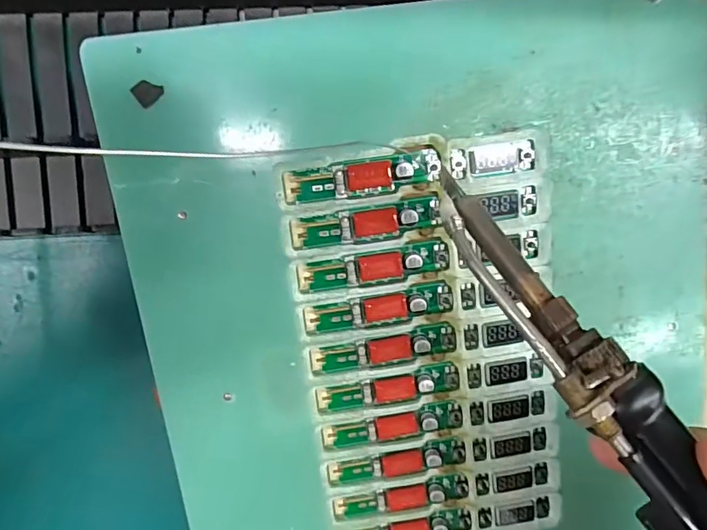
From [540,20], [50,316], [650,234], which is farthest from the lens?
[50,316]

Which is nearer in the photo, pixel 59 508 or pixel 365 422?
pixel 365 422

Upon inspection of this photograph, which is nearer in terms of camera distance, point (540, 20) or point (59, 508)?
point (540, 20)

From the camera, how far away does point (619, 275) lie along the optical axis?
0.19 metres

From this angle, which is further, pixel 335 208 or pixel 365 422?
pixel 365 422

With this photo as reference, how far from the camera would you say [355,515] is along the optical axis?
0.20 meters

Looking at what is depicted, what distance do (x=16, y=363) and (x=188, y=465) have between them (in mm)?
101

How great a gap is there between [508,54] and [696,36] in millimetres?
69

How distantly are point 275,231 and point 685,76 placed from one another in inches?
6.24

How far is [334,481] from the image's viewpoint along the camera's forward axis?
19.8 cm

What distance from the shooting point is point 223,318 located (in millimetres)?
177

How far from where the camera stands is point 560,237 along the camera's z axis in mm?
180

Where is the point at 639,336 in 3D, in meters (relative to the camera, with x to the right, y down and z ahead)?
(0.115, 0.029, 0.191)

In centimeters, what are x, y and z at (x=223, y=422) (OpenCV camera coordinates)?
(-5.0, 6.1, 18.4)

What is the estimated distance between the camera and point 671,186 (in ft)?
0.59

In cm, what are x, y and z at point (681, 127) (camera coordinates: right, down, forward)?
(12.1, -5.1, 17.6)

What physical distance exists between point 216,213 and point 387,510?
14.0 cm

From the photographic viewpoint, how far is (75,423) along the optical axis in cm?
22.6

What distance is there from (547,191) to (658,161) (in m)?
0.04

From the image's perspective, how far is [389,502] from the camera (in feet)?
0.66

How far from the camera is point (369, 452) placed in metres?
0.20

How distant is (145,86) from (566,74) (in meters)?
0.14

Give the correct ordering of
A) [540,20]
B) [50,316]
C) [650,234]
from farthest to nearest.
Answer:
[50,316]
[650,234]
[540,20]
